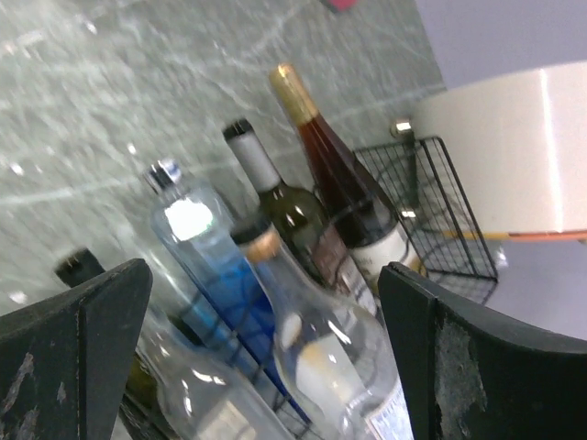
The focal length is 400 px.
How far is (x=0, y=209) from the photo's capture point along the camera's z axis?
314mm

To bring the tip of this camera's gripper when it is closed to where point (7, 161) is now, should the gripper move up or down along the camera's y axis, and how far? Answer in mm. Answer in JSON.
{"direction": "up", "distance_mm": 66}

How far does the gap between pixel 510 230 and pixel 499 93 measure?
0.143 m

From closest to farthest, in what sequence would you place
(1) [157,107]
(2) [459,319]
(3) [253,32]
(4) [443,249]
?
(2) [459,319]
(1) [157,107]
(3) [253,32]
(4) [443,249]

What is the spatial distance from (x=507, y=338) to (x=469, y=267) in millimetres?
458

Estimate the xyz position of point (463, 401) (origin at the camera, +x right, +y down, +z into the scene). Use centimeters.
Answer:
(3.5, 3.7, 8.3)

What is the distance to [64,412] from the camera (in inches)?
3.49

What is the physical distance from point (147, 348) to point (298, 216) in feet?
0.642

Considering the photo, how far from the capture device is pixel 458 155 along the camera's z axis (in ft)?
1.513

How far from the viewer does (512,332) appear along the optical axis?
0.079 m

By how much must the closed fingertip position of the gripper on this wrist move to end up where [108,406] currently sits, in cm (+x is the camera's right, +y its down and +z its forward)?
(-4.2, 3.6, -3.7)

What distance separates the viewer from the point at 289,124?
0.475 metres

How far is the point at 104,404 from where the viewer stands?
10.8cm

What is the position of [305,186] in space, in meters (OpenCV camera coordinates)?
(0.015, -0.041, 0.491)

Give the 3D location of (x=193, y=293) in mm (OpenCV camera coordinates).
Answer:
(-104, 77, 412)

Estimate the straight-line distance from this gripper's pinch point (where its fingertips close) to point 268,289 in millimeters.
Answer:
143

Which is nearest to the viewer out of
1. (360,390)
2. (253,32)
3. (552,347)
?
(552,347)

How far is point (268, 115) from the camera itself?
45.7 cm

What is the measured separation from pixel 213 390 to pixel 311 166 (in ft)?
0.895

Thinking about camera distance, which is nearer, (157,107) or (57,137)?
(57,137)

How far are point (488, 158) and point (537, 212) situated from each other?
0.074m

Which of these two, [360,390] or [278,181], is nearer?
[360,390]

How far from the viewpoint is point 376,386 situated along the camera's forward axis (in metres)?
0.321

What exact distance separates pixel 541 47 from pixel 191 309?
0.552 meters

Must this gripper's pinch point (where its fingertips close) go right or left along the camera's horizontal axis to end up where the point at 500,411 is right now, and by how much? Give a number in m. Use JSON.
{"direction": "right", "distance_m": 0.047}

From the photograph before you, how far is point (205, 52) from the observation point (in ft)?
1.353
